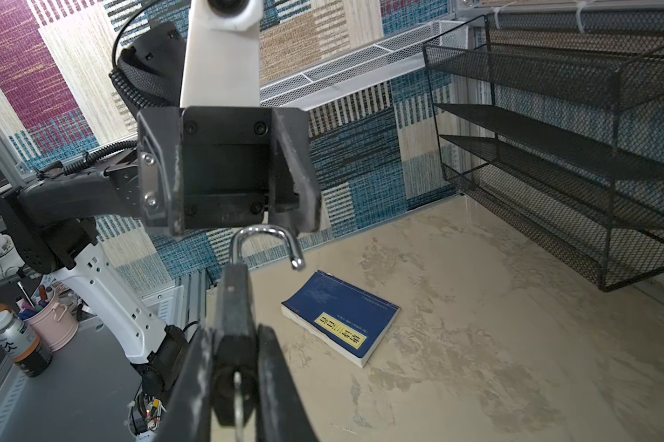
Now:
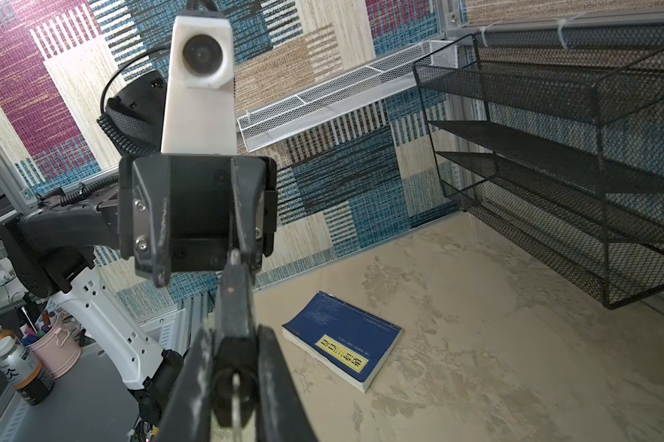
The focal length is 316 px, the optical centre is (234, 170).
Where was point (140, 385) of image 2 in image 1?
[144, 360]
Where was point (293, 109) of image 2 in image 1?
[298, 87]
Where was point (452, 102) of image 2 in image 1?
[456, 85]
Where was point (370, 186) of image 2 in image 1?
[370, 167]
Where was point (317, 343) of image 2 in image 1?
[316, 321]
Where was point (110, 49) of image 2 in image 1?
[110, 17]
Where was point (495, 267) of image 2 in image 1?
[491, 249]
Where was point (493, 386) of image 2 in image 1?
[486, 363]
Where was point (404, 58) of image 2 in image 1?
[412, 39]
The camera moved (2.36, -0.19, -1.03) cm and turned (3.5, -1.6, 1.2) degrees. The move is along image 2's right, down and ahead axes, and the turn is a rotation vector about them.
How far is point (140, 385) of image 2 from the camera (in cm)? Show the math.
Match in image 1: (144, 360)
Lens distortion: small, but non-square pixels can throw off triangulation
Depth ~ 48.9 cm
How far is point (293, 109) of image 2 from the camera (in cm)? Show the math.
Match in image 1: (298, 87)
Lens distortion: small
Without the rotation = (298, 87) rotated by (-3.5, 1.6, -1.2) degrees = (305, 106)
Parallax in x = 305 - 293 = 12 px
Pixels from centre = 305 - 234 = 71 px
Depth = (focal length * move right - pixels from centre * move ahead) / parallax = (316 * 2.36 - 71 * (-1.03)) / 12 = (745.76 - (-73.13)) / 12 = 818.89 / 12 = 68.2 cm
